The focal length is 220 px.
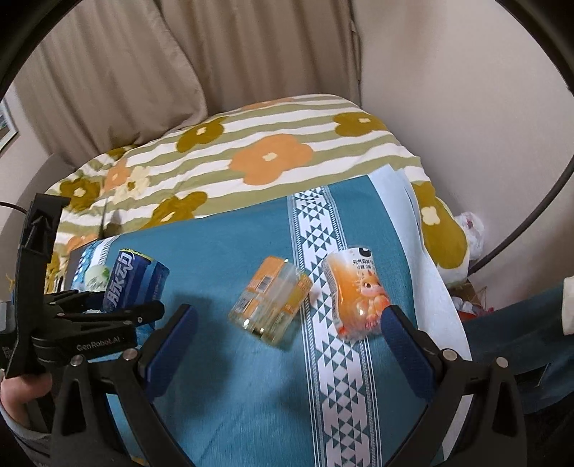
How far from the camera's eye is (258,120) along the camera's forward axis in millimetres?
872

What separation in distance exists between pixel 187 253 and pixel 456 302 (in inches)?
28.90

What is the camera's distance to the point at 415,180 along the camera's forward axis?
0.49 metres

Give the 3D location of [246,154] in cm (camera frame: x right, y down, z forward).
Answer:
(-14.9, -32.9, 75.1)

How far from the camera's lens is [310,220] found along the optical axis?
1.037ft

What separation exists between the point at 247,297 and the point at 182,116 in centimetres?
131.4

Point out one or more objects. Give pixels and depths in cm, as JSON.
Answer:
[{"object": "floral striped quilt", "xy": [251, 158], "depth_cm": 73.4}]

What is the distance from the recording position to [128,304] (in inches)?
6.29

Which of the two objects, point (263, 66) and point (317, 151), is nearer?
point (317, 151)

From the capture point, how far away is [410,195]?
0.26 meters

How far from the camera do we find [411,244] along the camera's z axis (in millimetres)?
234

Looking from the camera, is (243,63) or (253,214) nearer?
(253,214)

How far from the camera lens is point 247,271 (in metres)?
0.28

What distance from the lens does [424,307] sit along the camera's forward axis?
181 mm

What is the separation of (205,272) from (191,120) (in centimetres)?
112.8

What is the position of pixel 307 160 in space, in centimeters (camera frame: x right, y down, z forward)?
(6.3, -27.3, 67.8)

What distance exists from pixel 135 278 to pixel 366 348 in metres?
0.24

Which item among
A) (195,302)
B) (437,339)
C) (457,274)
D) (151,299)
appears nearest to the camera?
(437,339)
